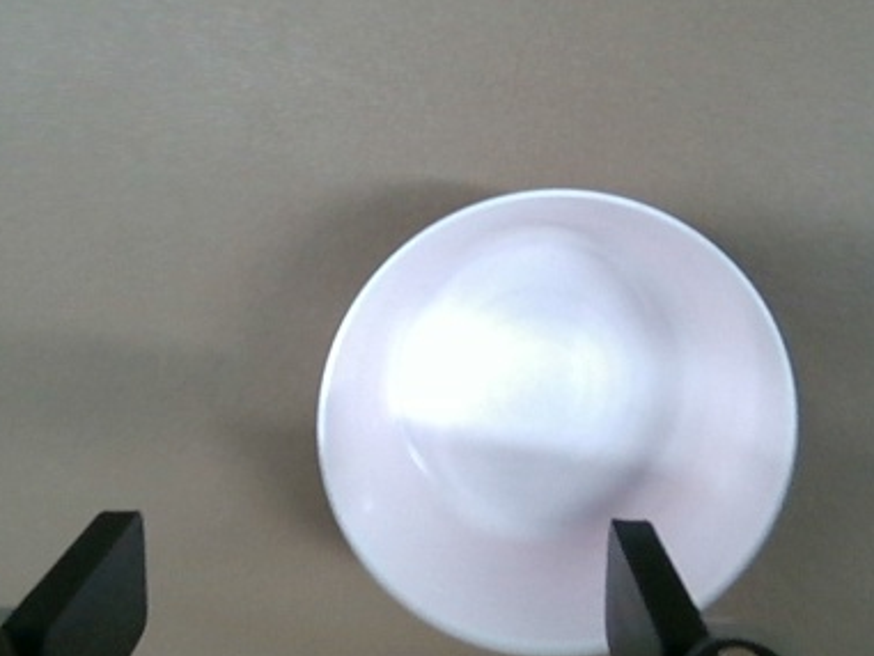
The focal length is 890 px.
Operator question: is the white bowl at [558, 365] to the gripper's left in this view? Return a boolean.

false

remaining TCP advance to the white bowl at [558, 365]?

Something like 3.8 inches.

